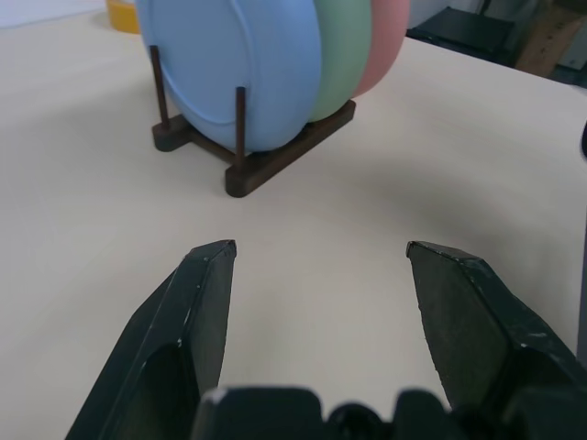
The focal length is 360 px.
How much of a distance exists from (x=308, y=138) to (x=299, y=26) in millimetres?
145

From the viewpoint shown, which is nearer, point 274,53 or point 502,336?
point 502,336

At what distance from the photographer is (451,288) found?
78mm

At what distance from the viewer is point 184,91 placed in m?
0.31

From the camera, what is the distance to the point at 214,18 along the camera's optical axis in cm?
24.7

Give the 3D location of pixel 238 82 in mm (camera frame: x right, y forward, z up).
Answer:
(-41, 267, 103)

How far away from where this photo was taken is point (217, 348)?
7.6 centimetres

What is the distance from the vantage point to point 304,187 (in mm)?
340

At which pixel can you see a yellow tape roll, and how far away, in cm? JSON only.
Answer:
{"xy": [122, 16], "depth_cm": 54.1}

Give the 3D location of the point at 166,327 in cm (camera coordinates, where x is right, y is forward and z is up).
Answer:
(-2.2, 6.2, -1.8)

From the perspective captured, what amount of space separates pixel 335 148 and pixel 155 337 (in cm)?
35.1

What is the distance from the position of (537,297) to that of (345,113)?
0.26m

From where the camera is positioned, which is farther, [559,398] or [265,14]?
[265,14]

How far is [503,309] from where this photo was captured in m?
0.07

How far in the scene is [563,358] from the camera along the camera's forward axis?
60 mm

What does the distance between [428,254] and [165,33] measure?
0.940 feet

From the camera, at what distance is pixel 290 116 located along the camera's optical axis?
27.5cm

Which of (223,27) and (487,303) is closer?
(487,303)
